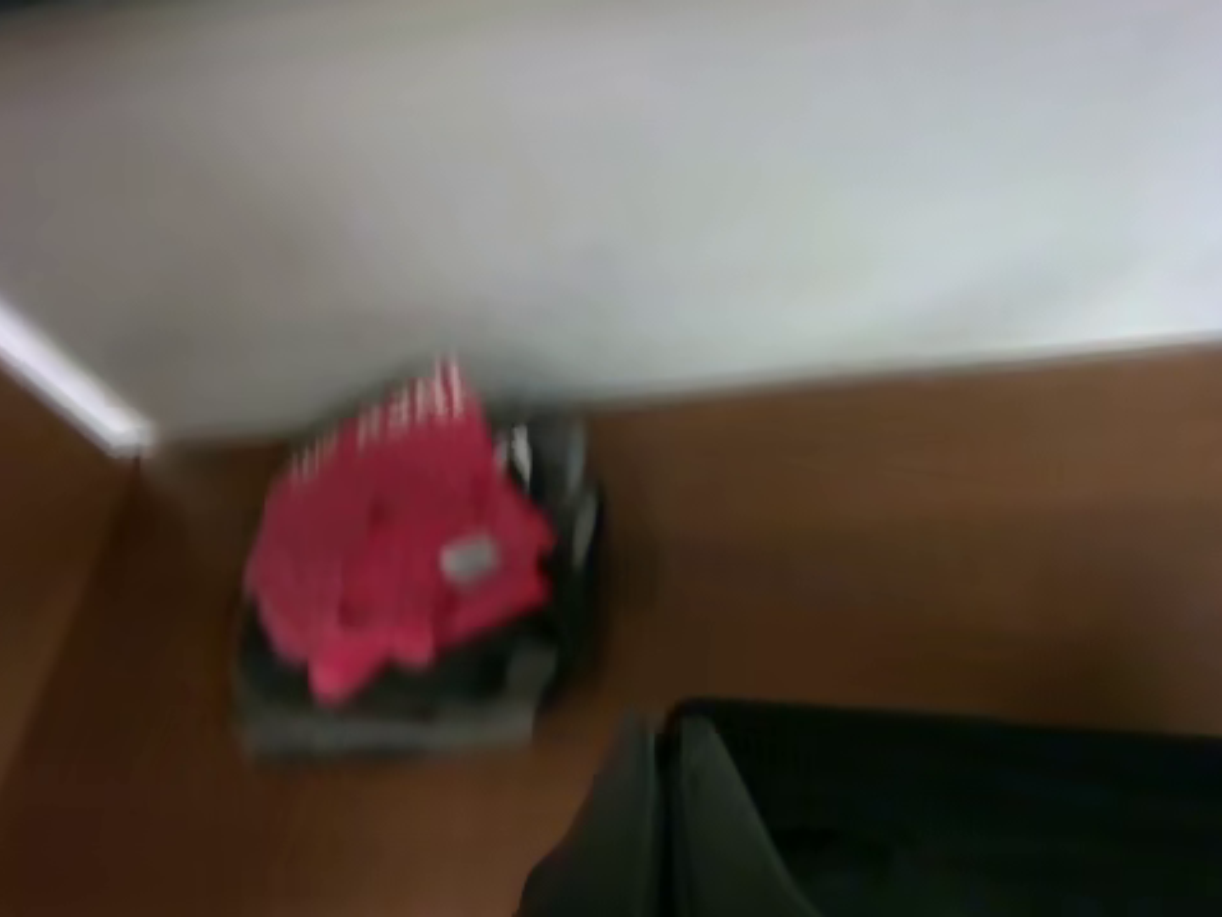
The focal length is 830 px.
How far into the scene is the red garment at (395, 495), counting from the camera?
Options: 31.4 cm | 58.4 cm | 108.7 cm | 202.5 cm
58.4 cm
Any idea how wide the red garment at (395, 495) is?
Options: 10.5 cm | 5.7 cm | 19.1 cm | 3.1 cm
19.1 cm
